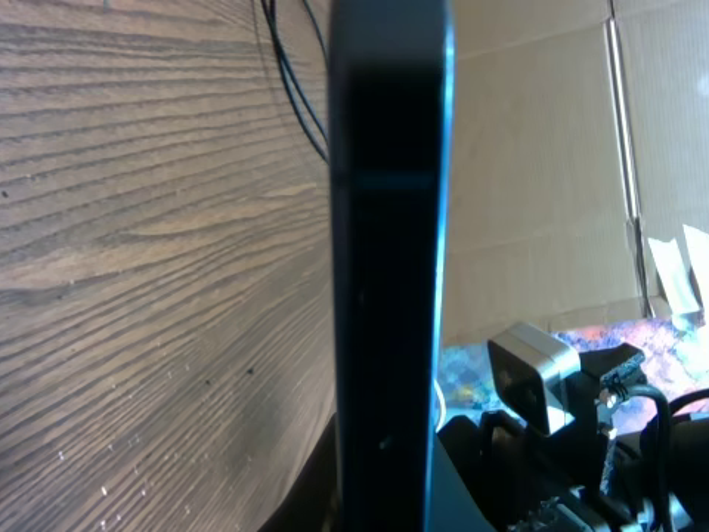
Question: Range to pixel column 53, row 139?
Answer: 18.4 centimetres

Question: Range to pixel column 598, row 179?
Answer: 93.6 centimetres

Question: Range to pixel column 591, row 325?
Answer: 102.0 centimetres

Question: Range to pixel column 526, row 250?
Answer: 99.9 centimetres

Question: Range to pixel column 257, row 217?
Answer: 32.8 centimetres

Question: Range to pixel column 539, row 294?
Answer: 102.1 centimetres

